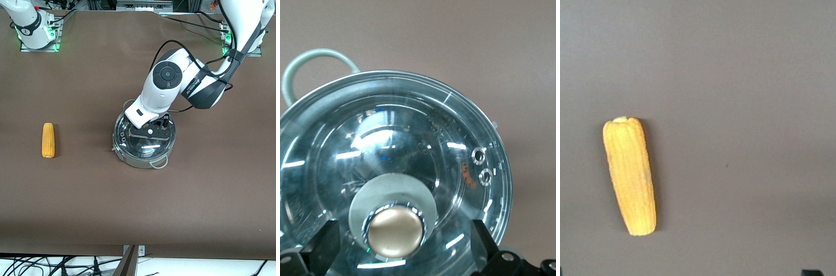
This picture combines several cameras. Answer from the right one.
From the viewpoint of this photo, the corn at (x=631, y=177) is 49.9 centimetres away.
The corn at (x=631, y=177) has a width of 5.0 centimetres.
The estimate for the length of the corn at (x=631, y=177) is 15.4 centimetres.
